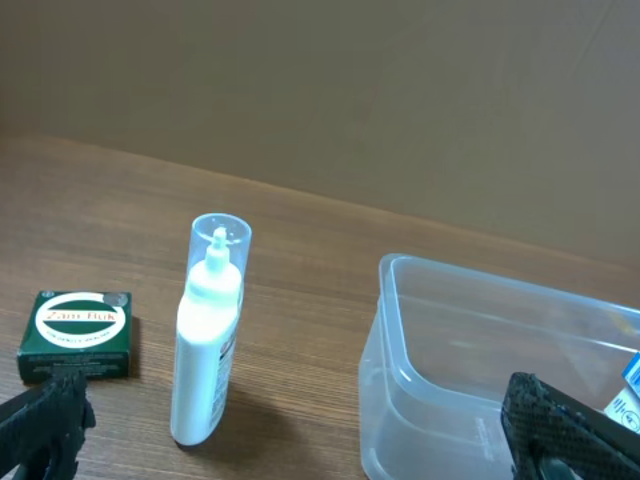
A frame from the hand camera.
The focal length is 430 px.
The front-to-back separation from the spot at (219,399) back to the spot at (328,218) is 13 inches.
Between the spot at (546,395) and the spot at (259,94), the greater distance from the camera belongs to the spot at (259,94).
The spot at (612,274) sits 24 inches from the camera.
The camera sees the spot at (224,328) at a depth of 8 inches.
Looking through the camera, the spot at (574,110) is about 22 inches away.
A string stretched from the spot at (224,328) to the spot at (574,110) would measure 21 inches.
